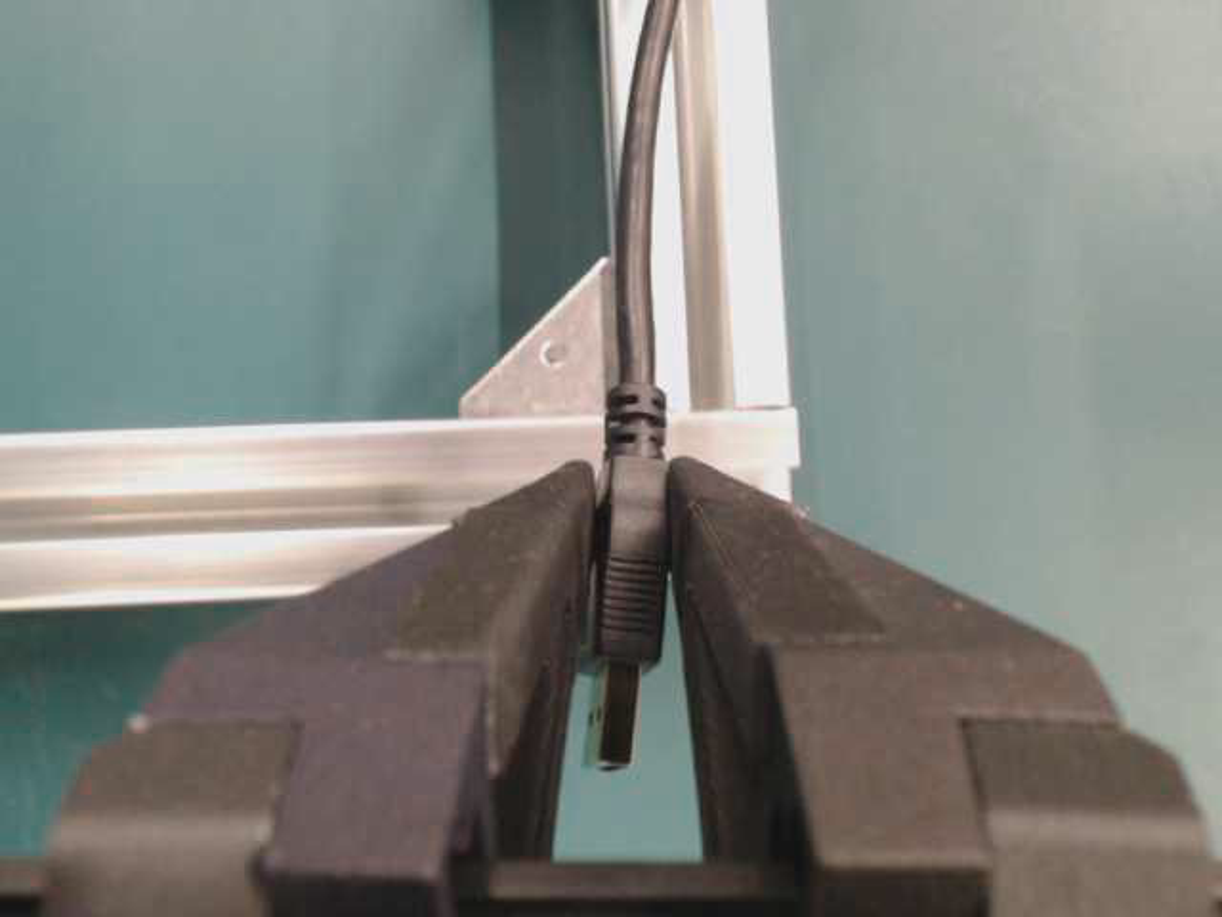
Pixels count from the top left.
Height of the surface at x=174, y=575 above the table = 2.5 cm.
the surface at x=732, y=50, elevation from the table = 2.5 cm.
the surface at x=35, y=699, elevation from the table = 0.0 cm.
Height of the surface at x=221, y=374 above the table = 0.0 cm.
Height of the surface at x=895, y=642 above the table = 16.9 cm.
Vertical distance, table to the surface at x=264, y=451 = 2.6 cm.
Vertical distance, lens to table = 23.7 cm.
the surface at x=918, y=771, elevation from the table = 17.8 cm.
